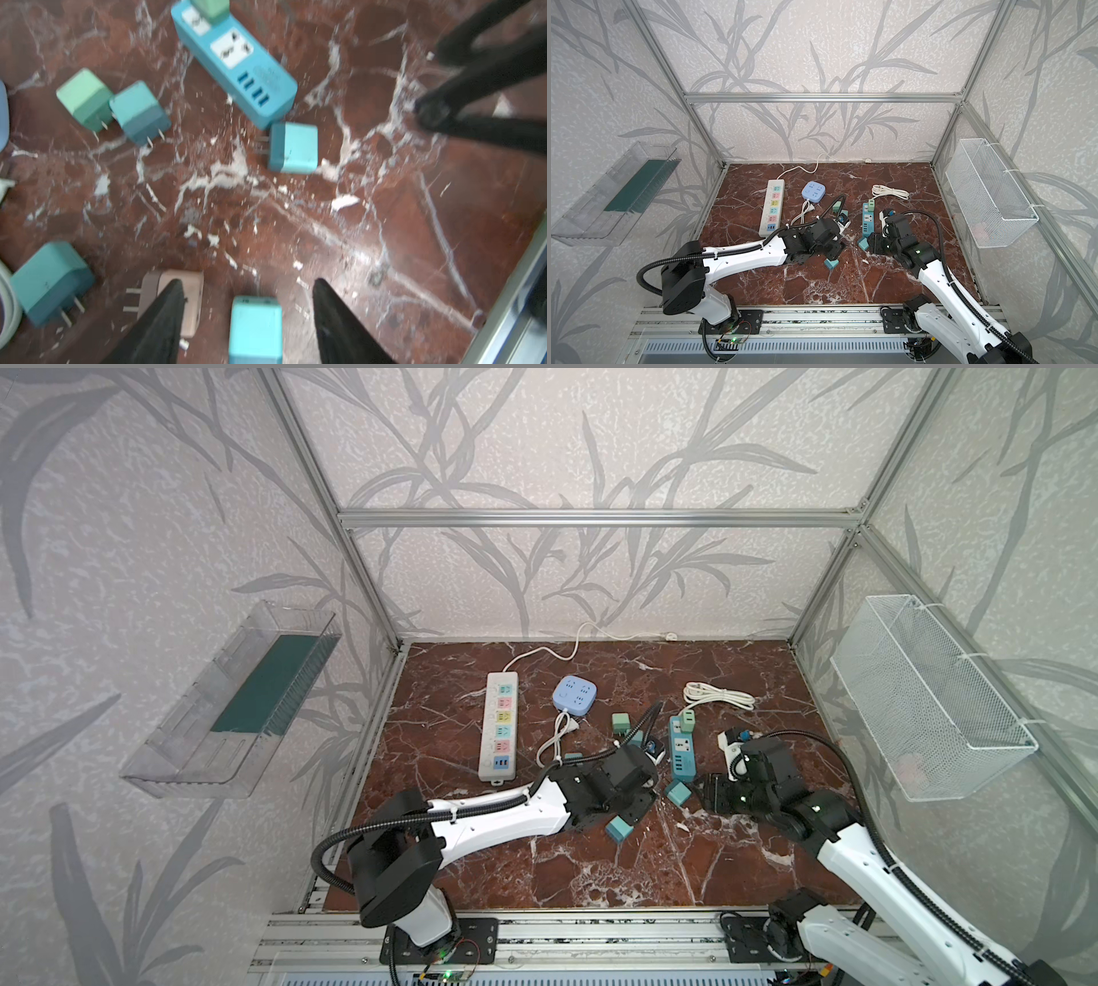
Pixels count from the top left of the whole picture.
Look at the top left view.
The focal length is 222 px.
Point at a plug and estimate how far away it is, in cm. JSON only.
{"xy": [254, 328], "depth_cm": 17.1}
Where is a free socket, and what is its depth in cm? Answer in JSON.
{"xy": [230, 52], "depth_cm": 22.7}
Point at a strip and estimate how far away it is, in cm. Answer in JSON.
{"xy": [275, 110], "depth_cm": 21.3}
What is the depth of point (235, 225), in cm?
21.5
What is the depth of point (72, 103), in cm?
21.6
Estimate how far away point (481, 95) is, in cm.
7.7
